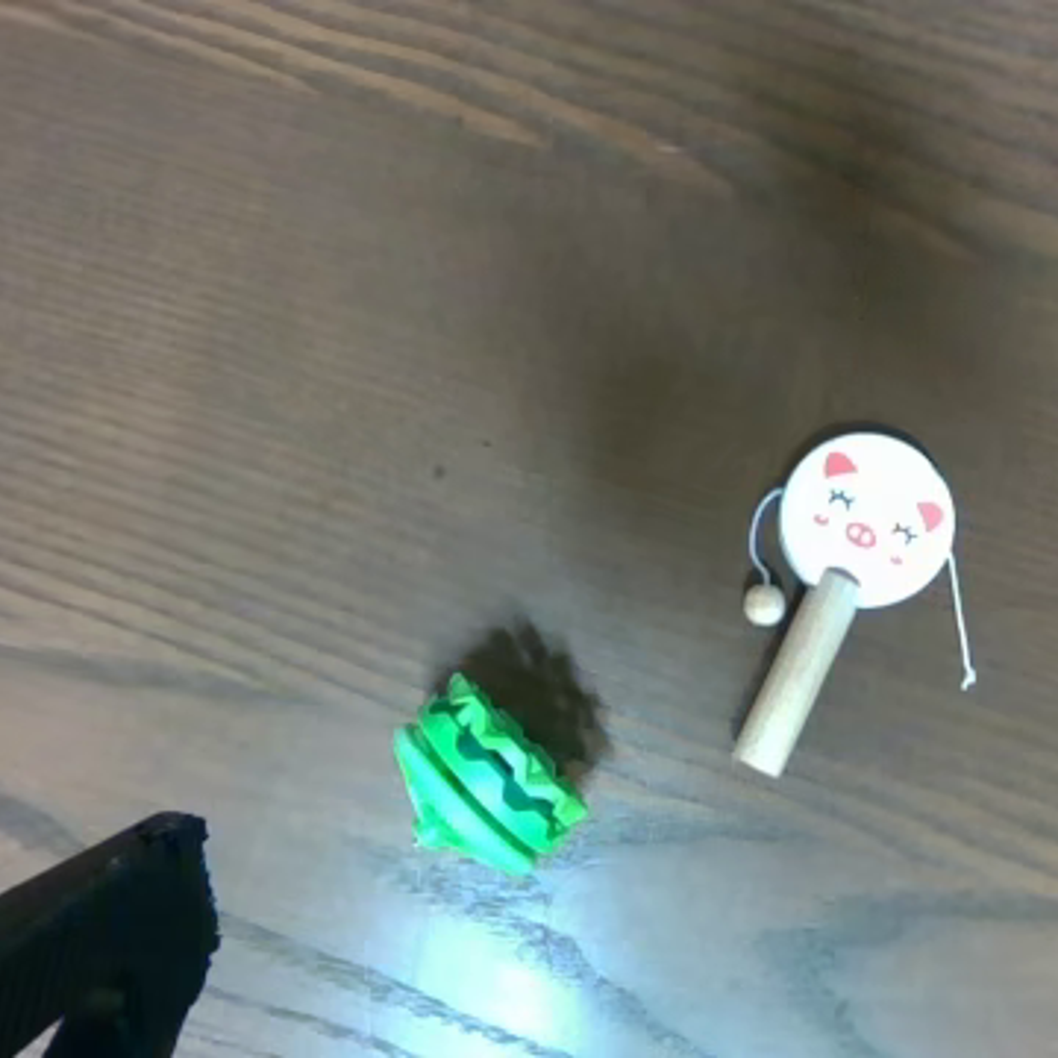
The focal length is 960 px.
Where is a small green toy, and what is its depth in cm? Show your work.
Pixel: (492, 797)
Edges: (410, 726), (539, 855)
Apparent size = sqrt((539 - 410)^2 + (855 - 726)^2) = 182 px
True size ≈ 4.6 cm
Depth = focal length * true size / apparent size = 960 * 4.6 / 182 = 24.3 cm
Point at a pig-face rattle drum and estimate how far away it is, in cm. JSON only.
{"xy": [865, 501], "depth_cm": 27.5}
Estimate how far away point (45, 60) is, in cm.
30.0
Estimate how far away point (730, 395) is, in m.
0.289
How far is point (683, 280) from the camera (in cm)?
29.2
